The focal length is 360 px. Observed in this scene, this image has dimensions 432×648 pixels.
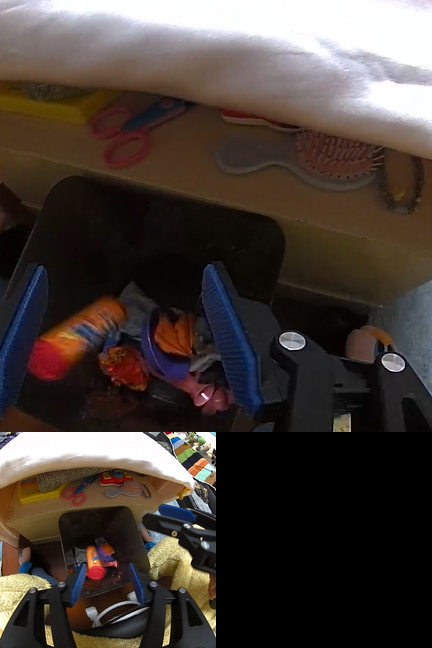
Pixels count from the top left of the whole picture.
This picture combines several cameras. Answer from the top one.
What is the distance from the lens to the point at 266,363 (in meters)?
0.08

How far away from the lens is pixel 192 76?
132mm

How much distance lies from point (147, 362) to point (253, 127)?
28.7 cm

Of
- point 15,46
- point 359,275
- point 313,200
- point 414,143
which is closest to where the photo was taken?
point 414,143

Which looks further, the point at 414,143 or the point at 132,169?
the point at 132,169

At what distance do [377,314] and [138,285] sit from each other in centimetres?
32.0

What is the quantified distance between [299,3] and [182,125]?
0.593 feet

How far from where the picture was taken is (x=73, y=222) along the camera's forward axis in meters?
0.31

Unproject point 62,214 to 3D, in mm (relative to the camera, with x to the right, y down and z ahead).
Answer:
(-129, 0, 287)

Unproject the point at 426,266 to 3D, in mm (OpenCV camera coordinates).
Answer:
(183, 45, 271)

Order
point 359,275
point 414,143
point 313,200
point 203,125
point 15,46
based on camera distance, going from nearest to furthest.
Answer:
point 414,143
point 15,46
point 313,200
point 203,125
point 359,275

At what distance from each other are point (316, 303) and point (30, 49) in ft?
1.33

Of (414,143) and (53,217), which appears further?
(53,217)

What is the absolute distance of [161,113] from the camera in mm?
293

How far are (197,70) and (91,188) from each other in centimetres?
19.2

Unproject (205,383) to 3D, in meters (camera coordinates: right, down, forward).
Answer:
(-0.003, 0.190, 0.385)

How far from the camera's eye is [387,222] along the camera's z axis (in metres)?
0.25

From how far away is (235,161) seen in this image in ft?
0.90

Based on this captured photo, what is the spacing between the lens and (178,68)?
0.13 metres

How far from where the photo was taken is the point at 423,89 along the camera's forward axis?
11.3cm

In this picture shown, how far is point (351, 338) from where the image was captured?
1.163 ft

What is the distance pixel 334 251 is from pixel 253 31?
0.21m

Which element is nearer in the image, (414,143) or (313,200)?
(414,143)
